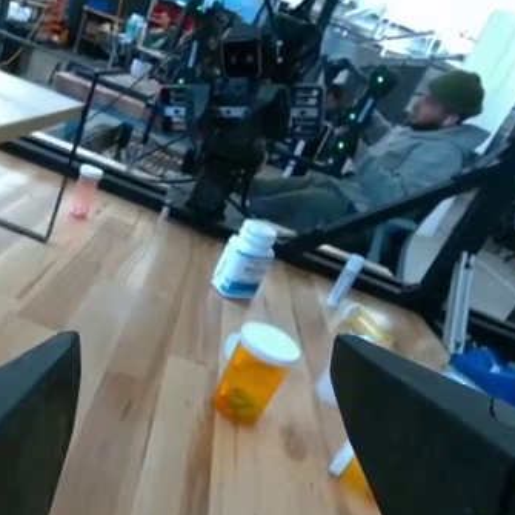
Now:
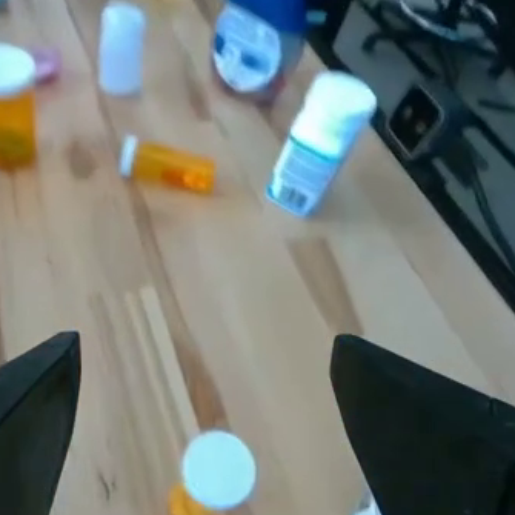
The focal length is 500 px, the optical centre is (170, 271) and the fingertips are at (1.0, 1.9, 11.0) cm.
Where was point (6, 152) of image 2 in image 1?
[238, 409]
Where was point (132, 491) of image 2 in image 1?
out of view
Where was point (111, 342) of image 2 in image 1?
out of view
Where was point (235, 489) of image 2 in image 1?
out of view
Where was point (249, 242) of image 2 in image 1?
out of view
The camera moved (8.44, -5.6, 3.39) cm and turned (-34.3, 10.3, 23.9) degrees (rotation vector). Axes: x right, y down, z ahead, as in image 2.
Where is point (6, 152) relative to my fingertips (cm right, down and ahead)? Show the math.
In image 1: (238, 409)
Lens distortion: small
Corrected for the turn = (238, 409) rotated by (34.3, -10.3, -23.9) degrees = (135, 87)
Parallax in x = 135 - 6 = 129 px
Pixels from centre = 135 - 170 = -35 px
Depth = (focal length · move right - pixels from centre · move ahead) / parallax = (500 · 8.44 - (-35) · 3.39) / 129 = (4220 - (-118.65)) / 129 = 4338.65 / 129 = 33.6 cm
Right of the camera = (x - centre x) · depth / focal length = (6 - 170) · 33.6 / 500 = -11.0 cm
Down from the camera = (y - centre y) · depth / focal length = (152 - 271) · 33.6 / 500 = -8.0 cm
From the fingertips = (right, down, depth) - fingertips = (-11.0, -8.0, 33.6) - (1.0, 1.9, 11.0) = (-12.0, -9.9, 22.6) cm
Between the fingers? no
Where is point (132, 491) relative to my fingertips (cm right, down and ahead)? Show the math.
In image 1: out of view, so can't triangulate
Depth ≈ 23.6 cm
Right of the camera = (x - centre x) · depth / focal length = (132 - 170) · 23.6 / 500 = -1.8 cm
Down from the camera = (y - centre y) · depth / focal length = (491 - 271) · 23.6 / 500 = 10.4 cm
From the fingertips = (right, down, depth) - fingertips = (-1.8, 10.4, 23.6) - (1.0, 1.9, 11.0) = (-2.8, 8.5, 12.6) cm
Between the fingers? no
